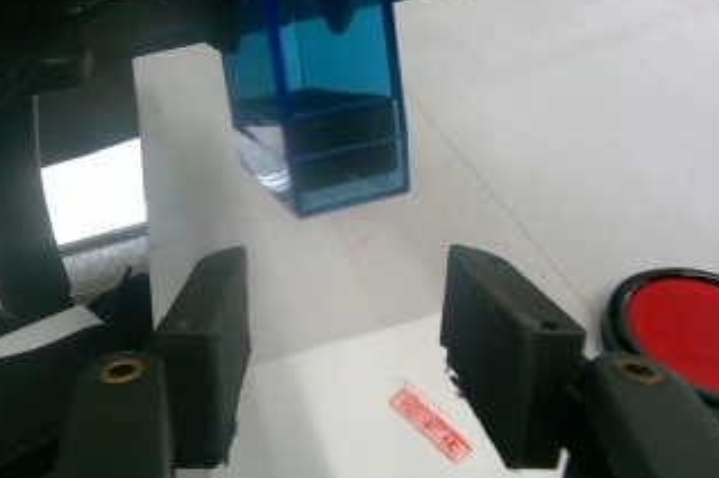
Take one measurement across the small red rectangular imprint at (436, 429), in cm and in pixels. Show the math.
Real size ≈ 3.4 cm
Endpoints: (398, 395), (465, 456)
Size in the image = √((465 - 398)² + (456 - 395)²) = 91 px
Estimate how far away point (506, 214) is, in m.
0.270
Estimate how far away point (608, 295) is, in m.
0.228
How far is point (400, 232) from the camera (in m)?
0.271
